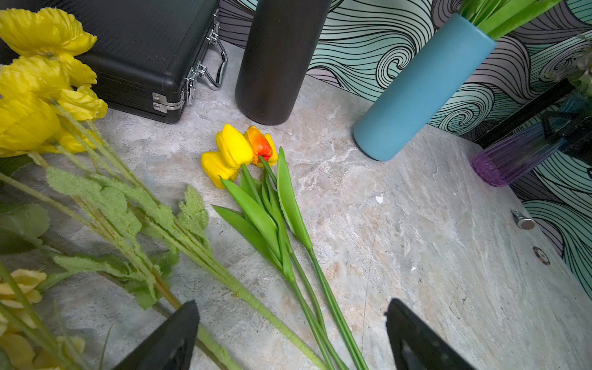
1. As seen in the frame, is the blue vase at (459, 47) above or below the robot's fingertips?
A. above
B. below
A. above
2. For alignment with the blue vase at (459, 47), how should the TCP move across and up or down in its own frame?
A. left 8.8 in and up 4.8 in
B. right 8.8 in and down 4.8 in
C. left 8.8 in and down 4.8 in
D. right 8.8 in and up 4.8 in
D. right 8.8 in and up 4.8 in
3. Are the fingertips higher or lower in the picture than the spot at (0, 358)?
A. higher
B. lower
A. higher
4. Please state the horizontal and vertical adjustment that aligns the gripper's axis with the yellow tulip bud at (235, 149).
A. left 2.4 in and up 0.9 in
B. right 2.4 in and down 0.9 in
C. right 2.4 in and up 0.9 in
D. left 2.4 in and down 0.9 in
A. left 2.4 in and up 0.9 in
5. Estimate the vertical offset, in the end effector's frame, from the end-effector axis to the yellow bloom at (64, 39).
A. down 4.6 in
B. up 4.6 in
B. up 4.6 in
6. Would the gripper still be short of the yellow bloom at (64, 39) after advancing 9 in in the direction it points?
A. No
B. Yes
A. No
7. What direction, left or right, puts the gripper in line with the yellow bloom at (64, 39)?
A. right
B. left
B. left
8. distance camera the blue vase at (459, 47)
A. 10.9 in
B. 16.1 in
A. 10.9 in
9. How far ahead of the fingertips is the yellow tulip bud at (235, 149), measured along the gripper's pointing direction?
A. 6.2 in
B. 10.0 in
A. 6.2 in
